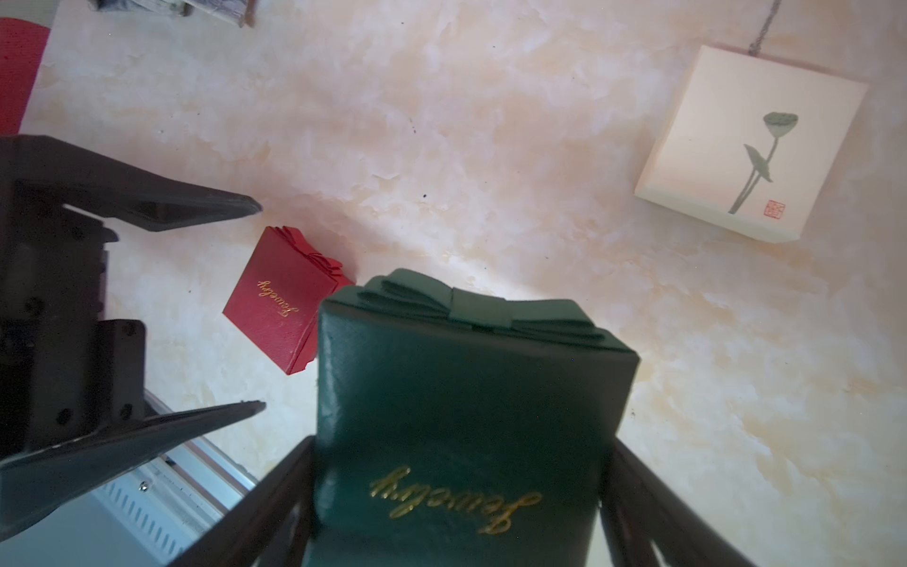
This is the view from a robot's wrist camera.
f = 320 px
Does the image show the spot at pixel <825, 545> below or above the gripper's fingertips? Below
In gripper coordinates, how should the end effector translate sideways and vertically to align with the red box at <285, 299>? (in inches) Left by 5.6 inches, down by 1.8 inches
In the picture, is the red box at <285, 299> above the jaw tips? Yes
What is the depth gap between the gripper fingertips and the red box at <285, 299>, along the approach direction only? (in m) 0.161 meters
